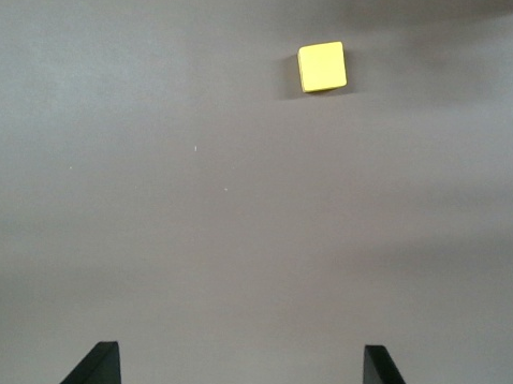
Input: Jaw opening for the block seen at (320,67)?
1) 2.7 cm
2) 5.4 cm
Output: 2
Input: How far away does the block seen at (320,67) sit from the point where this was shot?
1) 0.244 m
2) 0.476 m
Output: 2
